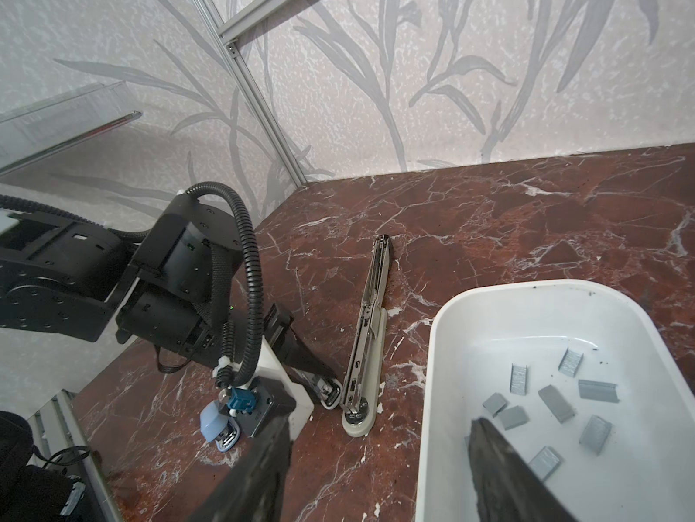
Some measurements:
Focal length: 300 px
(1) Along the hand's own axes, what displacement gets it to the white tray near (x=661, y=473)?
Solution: Right: 0.195 meters, down: 0.121 meters and forward: 0.054 meters.
